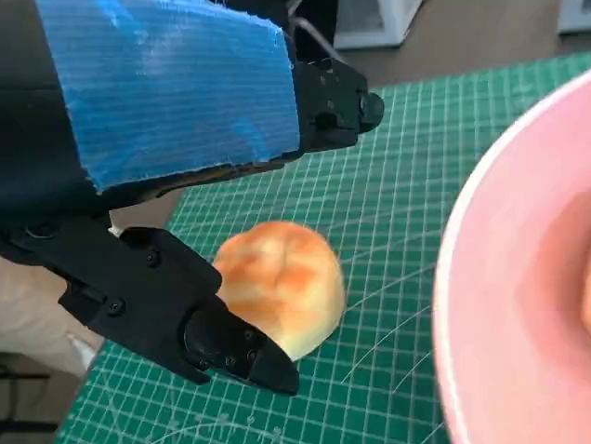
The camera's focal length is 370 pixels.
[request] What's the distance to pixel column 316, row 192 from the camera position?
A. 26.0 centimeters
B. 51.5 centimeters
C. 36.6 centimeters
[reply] A.
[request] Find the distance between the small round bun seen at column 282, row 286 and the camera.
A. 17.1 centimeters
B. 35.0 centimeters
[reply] A.
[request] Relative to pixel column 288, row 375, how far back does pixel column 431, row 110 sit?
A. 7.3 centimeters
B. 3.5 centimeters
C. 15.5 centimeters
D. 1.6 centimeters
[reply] C.
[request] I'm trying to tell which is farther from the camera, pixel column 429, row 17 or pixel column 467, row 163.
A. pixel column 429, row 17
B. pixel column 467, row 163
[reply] A.
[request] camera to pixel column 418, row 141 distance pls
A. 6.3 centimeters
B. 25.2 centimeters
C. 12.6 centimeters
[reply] B.
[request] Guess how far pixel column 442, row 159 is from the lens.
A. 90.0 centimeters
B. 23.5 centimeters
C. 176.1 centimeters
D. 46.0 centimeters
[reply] B.
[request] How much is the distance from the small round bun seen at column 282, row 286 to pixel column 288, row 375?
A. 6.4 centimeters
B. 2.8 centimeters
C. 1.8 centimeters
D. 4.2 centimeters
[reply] A.
